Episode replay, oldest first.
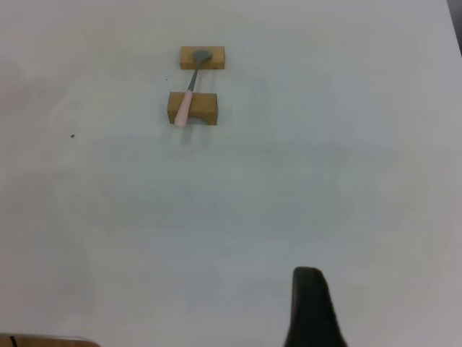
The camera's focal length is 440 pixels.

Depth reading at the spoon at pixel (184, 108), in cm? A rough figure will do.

54

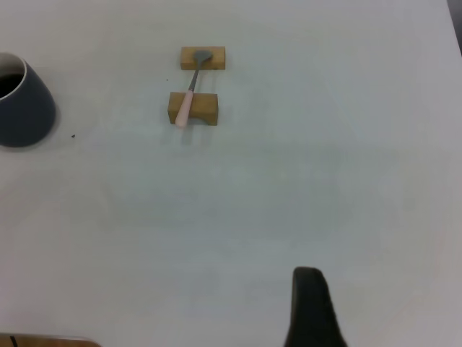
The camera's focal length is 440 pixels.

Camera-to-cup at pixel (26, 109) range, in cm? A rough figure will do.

50

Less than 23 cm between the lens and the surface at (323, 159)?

no

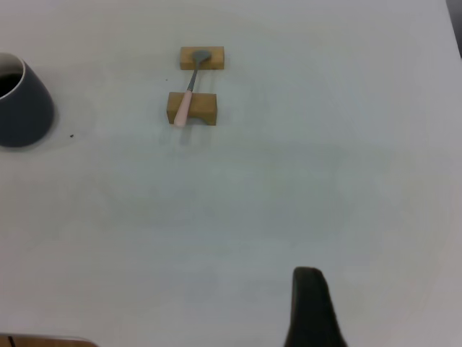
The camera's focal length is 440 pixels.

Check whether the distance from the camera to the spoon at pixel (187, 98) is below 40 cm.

no

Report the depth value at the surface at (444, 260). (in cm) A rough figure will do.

48

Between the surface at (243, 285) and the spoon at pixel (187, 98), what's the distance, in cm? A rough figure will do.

24

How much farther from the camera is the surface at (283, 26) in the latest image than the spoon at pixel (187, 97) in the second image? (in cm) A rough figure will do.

10

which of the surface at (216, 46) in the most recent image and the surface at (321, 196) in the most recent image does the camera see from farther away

surface at (216, 46) in the most recent image

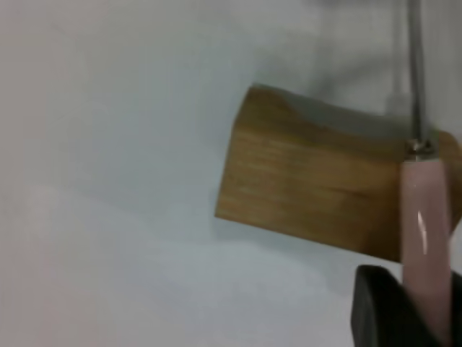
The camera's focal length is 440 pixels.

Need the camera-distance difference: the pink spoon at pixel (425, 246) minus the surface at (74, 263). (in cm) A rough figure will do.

-7

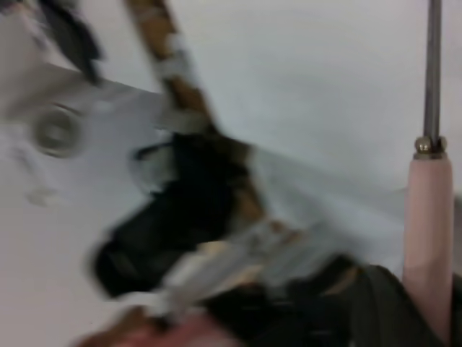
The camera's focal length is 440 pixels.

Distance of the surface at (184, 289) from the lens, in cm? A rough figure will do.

158

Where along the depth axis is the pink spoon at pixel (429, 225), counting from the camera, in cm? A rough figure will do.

11

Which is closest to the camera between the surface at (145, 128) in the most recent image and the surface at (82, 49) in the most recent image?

surface at (82, 49) in the most recent image

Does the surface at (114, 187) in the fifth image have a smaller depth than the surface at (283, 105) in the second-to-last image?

no

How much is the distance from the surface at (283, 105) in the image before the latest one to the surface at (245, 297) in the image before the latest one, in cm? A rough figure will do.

8

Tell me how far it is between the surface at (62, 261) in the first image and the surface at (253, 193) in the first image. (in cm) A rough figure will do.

22

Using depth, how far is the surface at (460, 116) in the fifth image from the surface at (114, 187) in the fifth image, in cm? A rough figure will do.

291

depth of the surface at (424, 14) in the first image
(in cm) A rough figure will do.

66

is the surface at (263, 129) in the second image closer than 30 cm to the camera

no

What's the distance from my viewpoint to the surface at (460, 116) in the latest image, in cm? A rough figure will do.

41

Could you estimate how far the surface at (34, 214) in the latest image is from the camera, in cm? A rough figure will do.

305

